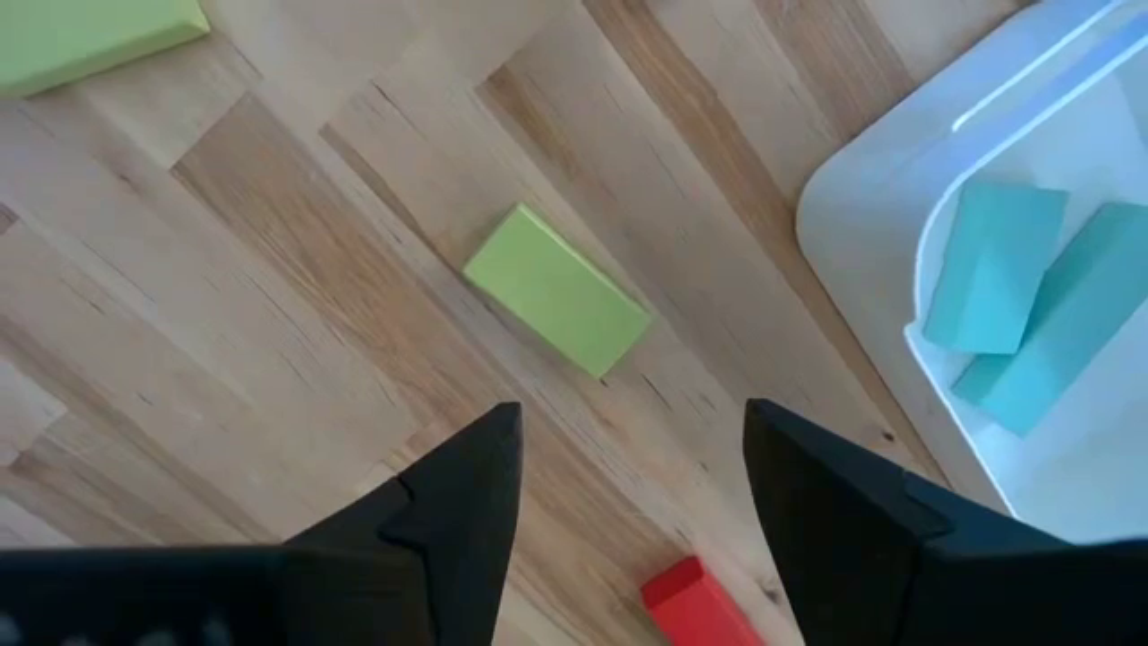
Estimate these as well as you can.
**how long the yellow-green block is? A rough figure will do. Don't use digits.**
Six centimetres.

**The yellow-green block is how far from the camera? A rough figure will do. Don't use digits.**
Twenty centimetres.

**How much jaw opening does the yellow-green block require? A rough figure will do. Don't use digits.**
Three centimetres.

